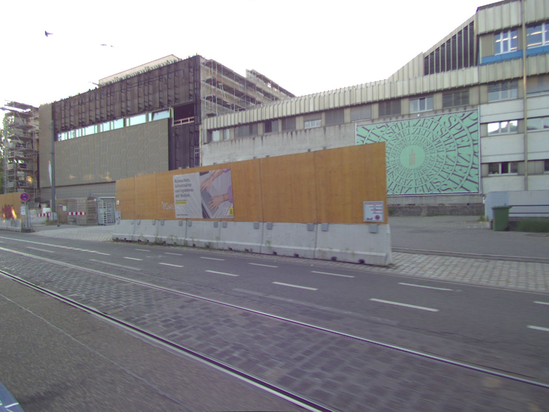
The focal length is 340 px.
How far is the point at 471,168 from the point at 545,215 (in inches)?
399

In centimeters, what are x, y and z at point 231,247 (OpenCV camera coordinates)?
(-147, 138, 1165)

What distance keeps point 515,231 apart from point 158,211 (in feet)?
49.7

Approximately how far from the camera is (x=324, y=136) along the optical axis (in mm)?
33130

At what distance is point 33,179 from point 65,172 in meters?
11.5

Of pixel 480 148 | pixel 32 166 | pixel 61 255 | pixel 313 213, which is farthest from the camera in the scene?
pixel 32 166

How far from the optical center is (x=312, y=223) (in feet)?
32.5

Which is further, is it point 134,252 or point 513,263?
point 134,252

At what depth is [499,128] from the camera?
26.8 metres

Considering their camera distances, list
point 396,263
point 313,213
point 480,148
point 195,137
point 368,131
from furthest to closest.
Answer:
point 195,137 → point 368,131 → point 480,148 → point 313,213 → point 396,263

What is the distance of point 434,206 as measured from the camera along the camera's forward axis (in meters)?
26.4

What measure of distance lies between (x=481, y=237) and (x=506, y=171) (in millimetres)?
23450

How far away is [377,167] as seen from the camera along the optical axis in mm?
8672

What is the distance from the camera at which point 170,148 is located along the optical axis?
42938 millimetres

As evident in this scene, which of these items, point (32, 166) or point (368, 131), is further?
point (32, 166)

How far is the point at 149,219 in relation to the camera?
15215 millimetres

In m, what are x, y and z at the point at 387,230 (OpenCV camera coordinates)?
(2.75, 0.58, 8.57)

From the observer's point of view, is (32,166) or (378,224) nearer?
(378,224)

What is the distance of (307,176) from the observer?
32.6 feet

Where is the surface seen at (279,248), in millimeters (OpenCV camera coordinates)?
(140, 1246, 10478)

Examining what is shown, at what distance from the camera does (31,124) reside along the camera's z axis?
6066cm

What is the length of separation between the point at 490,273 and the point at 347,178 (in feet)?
12.4

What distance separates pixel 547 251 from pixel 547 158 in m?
19.8
